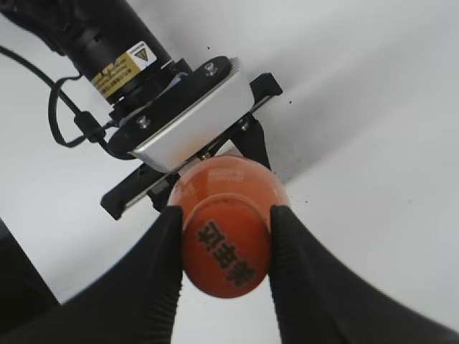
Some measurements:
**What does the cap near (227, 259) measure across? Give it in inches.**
Width-wise, the cap near (227, 259) comes in at 1.0 in.

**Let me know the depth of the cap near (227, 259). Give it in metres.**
Relative to the camera, the cap near (227, 259) sits at a depth of 0.104 m.

